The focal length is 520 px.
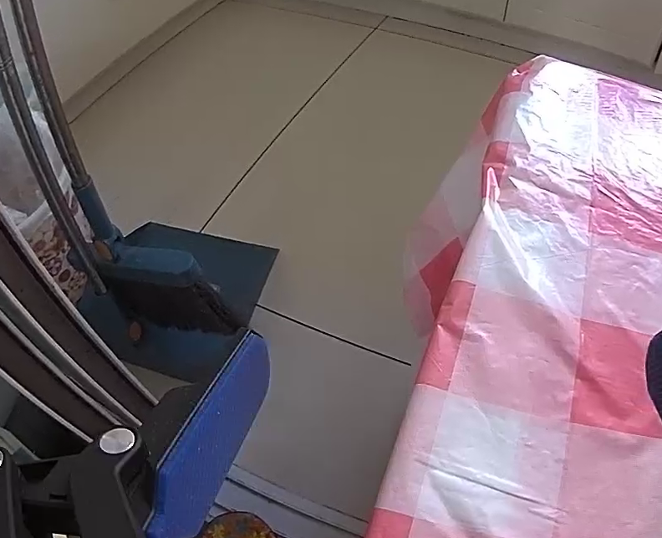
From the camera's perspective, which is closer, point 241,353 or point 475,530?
point 241,353

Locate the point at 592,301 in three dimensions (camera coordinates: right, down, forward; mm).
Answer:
(129, 19, 234)

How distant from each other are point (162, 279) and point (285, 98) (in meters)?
0.641

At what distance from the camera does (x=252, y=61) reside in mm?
1117

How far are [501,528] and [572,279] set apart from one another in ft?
0.433

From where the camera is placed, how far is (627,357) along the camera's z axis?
0.215m

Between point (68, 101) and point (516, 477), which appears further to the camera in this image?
point (68, 101)

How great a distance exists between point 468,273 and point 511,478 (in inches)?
4.00

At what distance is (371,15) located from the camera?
3.974ft

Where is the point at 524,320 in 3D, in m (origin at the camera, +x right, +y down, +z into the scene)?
(0.090, 0.026, 0.231)

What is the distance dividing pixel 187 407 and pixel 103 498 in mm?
27

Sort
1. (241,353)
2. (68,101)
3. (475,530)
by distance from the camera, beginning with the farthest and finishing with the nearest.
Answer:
(68,101) → (475,530) → (241,353)

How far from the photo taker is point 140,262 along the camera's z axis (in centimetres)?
52.2

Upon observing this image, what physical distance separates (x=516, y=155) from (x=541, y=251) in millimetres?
72

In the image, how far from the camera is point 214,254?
798mm

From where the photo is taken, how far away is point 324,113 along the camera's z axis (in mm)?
997

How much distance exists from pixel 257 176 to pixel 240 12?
629 millimetres

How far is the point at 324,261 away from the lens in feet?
2.628

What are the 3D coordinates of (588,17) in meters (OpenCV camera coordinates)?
(0.551, -0.550, 0.930)

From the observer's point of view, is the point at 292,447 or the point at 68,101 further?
the point at 68,101

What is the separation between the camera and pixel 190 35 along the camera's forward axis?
119.8 cm

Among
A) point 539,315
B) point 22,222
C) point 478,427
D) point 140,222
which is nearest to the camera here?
point 478,427

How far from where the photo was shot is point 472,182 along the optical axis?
1.086 ft
